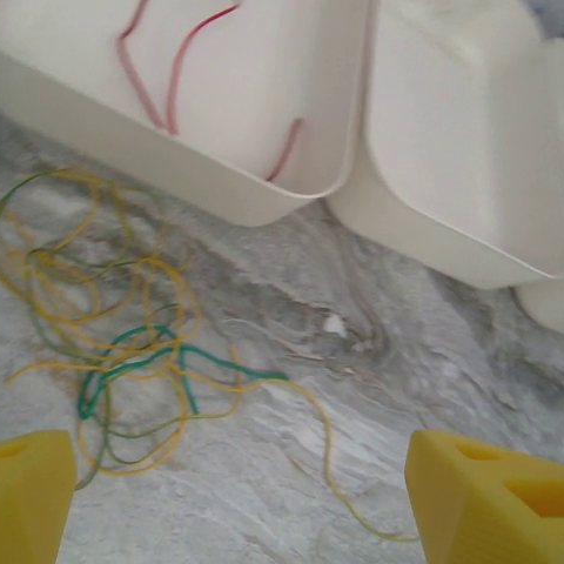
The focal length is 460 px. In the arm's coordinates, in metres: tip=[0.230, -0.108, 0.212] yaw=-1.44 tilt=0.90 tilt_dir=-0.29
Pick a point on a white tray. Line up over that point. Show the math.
White tray: at (279, 61)
Going straight down, the gripper lands at: (76, 451)
Error right in the picture ≈ 0.136 m
Error up in the picture ≈ 0.336 m
Picture right, in the arm's axes = (cos(yaw), sin(yaw)) = (cos(-1.44), sin(-1.44)) = (0.130, -0.991)
Picture up, in the arm's axes = (-sin(yaw), cos(yaw)) = (0.991, 0.130)
Move = error right * picture right + error up * picture up = 0.136 * (0.130, -0.991) + 0.336 * (0.991, 0.130) = (0.351, -0.091) m
Goal = tip + move = (0.230, -0.108) + (0.351, -0.091) = (0.581, -0.199) m
Length of the move = sqrt(0.351^2 + (-0.091)^2) = 0.363 m
Lined up already (within 0.02 m)? 0.363 >= 0.02, so no
